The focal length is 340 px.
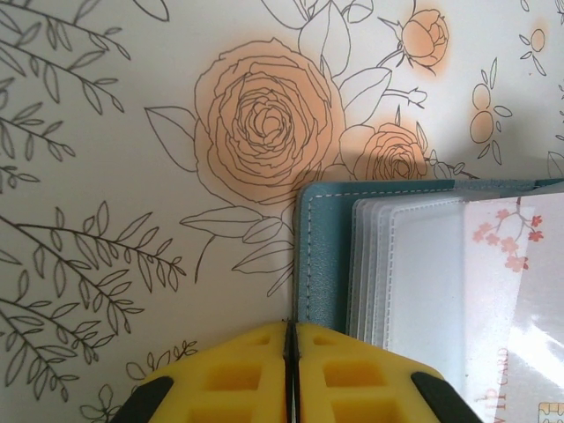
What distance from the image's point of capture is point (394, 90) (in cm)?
9.9

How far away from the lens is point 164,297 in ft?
0.26

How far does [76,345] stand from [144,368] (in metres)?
0.02

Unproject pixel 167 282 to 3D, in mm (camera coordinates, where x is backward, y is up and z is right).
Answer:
(-78, -16, -27)

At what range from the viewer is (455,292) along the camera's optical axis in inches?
3.86

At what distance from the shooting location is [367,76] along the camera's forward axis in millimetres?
94

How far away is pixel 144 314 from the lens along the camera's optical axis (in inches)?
3.01

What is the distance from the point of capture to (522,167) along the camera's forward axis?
134 millimetres

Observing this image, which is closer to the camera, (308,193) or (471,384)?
(308,193)

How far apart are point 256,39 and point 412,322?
8.2 cm

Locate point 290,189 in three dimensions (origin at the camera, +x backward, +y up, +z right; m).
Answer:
(-0.089, 0.006, 0.001)

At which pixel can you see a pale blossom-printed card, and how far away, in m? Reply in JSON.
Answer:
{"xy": [511, 265], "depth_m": 0.108}

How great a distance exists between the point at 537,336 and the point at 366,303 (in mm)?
71

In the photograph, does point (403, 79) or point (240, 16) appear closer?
point (240, 16)

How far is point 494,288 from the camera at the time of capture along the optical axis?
0.11 meters

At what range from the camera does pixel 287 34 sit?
8.2 centimetres

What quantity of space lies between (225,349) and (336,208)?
0.145 feet
